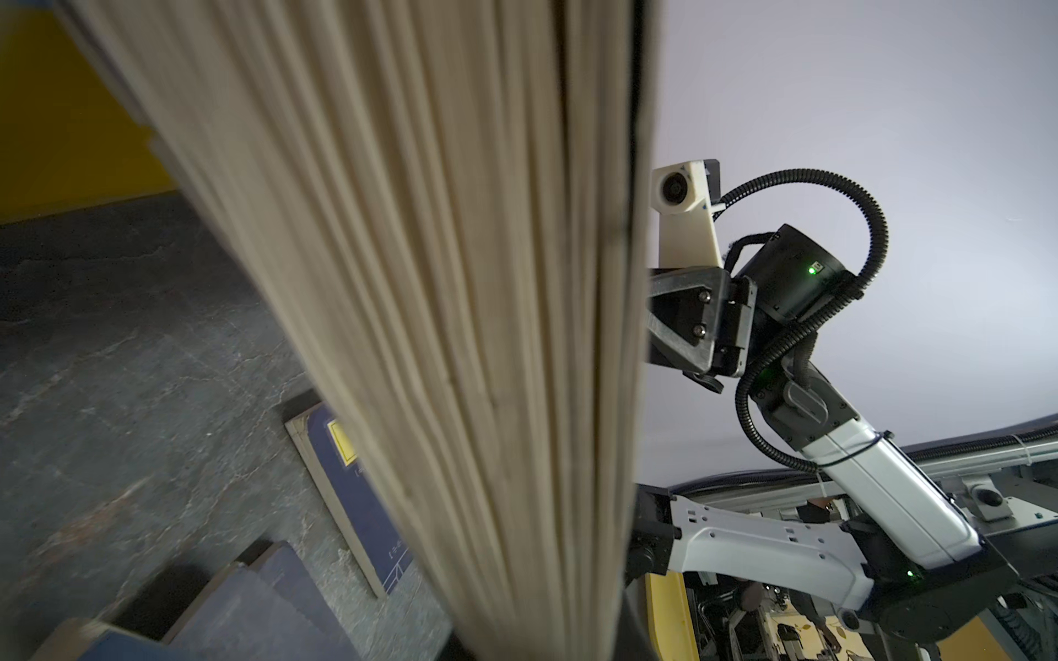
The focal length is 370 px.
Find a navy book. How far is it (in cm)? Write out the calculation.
Location: (325, 446)
Edges: (307, 411), (396, 583)
Apparent size = √((396 − 307)² + (583 − 411)²) = 194 px
Real size ≈ 12.8 cm
Depth = focal length × real size ÷ apparent size = 370 × 12.8 ÷ 194 = 24.4 cm
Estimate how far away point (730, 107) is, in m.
0.54
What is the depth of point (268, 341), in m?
0.24
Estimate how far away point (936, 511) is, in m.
0.34
